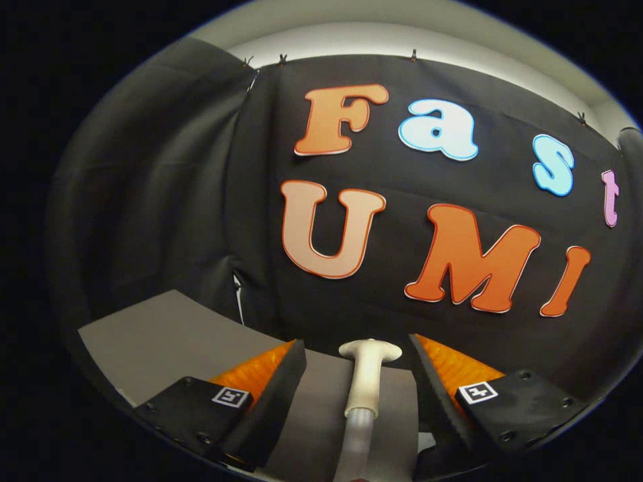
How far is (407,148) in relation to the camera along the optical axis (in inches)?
21.48

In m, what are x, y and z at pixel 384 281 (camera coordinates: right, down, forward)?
(0.180, 0.135, 0.607)

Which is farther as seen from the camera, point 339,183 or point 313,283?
point 313,283

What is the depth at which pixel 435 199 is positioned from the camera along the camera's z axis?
1.713ft

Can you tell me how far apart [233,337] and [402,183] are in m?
0.571

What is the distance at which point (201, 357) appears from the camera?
0.244m

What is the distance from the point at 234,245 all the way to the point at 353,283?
1.613ft

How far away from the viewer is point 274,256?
0.768 m

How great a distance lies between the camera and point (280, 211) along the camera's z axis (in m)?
0.725

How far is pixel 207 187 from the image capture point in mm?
705

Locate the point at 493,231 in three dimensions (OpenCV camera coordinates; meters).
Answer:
(0.466, -0.035, 0.467)

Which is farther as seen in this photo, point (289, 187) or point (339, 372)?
point (289, 187)

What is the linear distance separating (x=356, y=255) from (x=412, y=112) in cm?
55.6

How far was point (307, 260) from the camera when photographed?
0.696m

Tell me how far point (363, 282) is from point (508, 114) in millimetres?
846

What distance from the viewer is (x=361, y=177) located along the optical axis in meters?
0.600

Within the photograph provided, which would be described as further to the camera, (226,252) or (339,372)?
(226,252)

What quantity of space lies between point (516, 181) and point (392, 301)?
58.1 cm

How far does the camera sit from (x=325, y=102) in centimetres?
61.7

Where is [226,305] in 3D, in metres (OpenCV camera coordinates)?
(-0.415, 0.306, 0.841)

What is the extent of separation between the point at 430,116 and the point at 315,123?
14.75 inches
